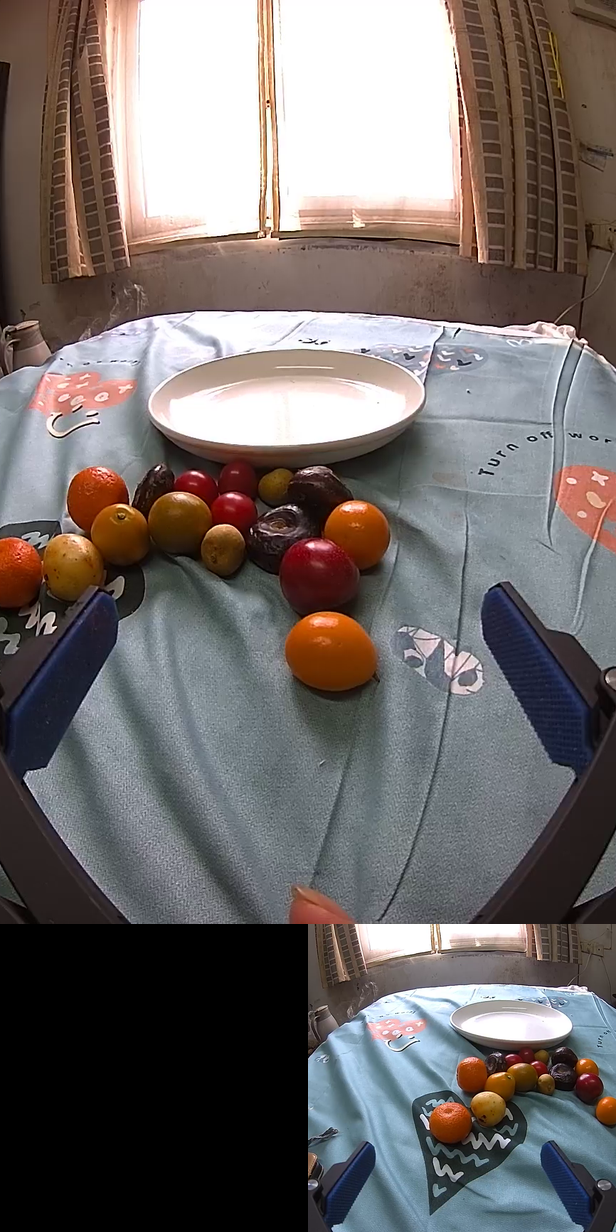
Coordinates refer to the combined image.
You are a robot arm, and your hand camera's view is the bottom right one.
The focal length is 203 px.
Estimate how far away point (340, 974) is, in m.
0.901
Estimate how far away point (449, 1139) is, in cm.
19.9
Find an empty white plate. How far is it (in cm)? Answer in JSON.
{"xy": [512, 1024], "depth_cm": 42.5}
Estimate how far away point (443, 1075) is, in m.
0.303
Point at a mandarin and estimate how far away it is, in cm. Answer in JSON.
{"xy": [450, 1122], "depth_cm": 19.8}
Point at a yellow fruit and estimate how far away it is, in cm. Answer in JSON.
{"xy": [487, 1108], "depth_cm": 21.1}
